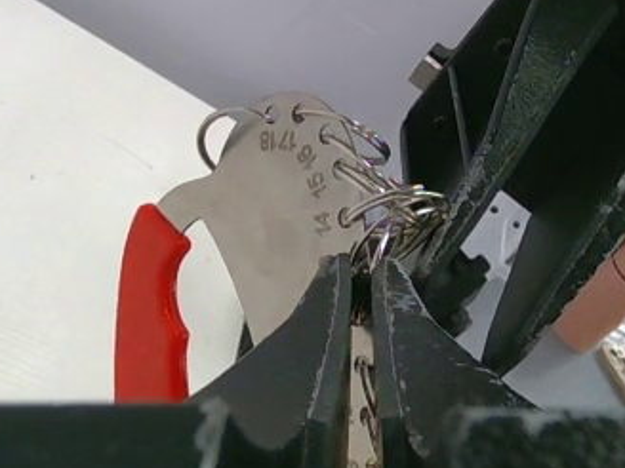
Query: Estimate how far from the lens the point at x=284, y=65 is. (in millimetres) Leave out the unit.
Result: 767
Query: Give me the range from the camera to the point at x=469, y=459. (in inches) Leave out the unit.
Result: 1.4
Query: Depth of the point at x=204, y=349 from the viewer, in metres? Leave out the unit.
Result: 0.527
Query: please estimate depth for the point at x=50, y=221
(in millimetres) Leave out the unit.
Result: 521
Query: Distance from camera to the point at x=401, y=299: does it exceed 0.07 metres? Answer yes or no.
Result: yes
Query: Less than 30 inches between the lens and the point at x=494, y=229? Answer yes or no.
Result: yes
